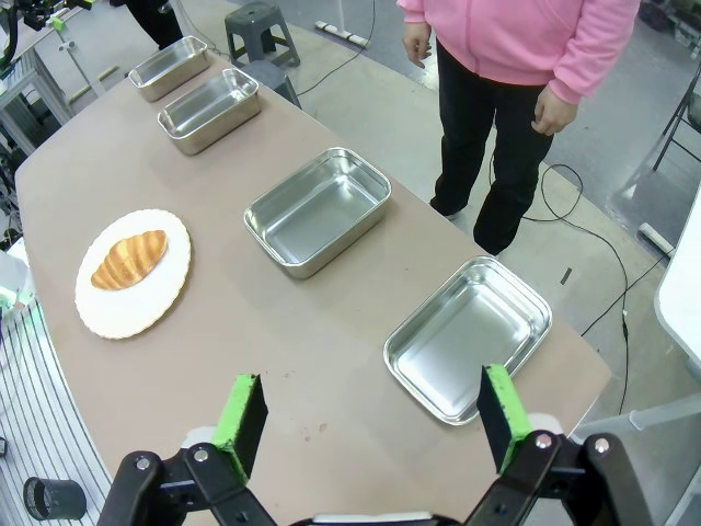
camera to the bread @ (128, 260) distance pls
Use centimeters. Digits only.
52.1
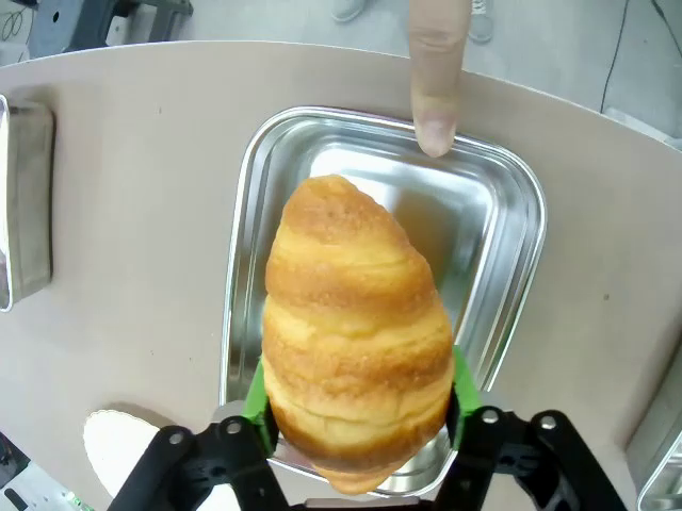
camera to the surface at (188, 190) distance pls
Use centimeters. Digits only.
22.7
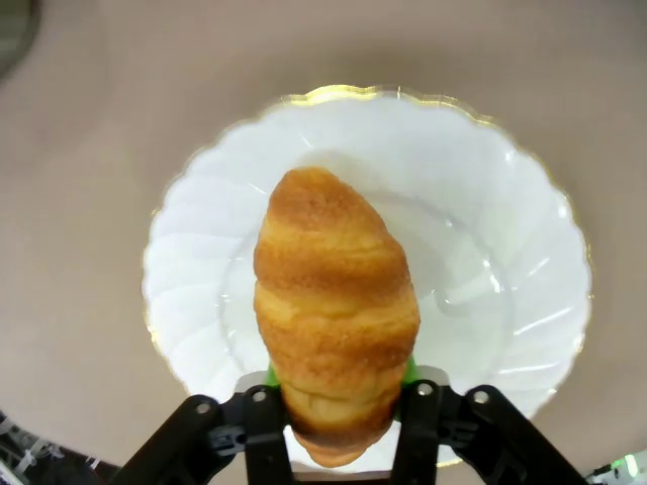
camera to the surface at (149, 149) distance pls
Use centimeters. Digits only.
14.9
